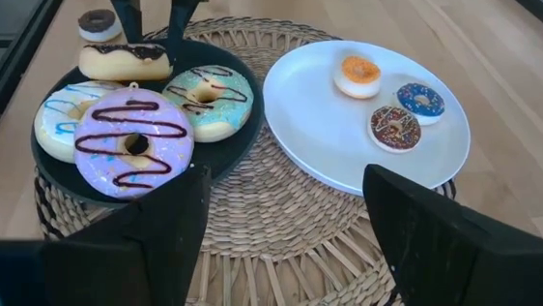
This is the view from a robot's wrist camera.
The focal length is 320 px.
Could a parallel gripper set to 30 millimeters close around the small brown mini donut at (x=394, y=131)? no
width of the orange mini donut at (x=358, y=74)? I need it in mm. ~47 millimeters
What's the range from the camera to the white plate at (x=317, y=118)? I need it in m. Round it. ~0.31 meters
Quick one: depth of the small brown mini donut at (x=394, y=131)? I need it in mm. ~290 millimeters
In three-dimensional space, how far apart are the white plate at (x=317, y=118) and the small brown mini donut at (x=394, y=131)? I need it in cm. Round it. ~7 centimeters
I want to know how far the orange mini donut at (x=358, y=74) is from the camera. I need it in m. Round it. ~0.33 meters
